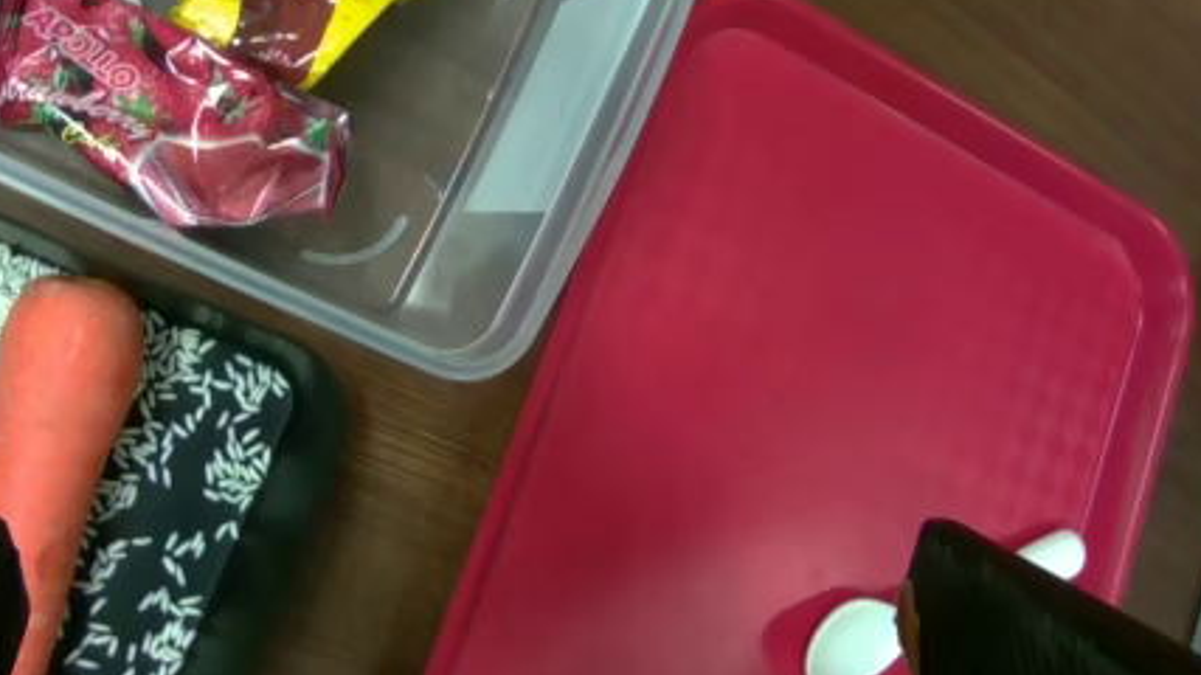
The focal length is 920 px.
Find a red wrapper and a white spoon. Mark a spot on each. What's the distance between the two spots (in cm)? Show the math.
Red wrapper: at (223, 144), depth ≈ 26.1 cm
White spoon: at (853, 648), depth ≈ 35.7 cm
Offset across the image ≈ 29.0 cm
Depth offset = 35.7 − 26.1 = 9.6 cm
Distance = √(offset across the image² + depth offset²) = √(29.0² + 9.6²) = 30.5 cm
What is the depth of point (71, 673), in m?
0.28
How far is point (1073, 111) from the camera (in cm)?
42.2
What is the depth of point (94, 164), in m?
0.26
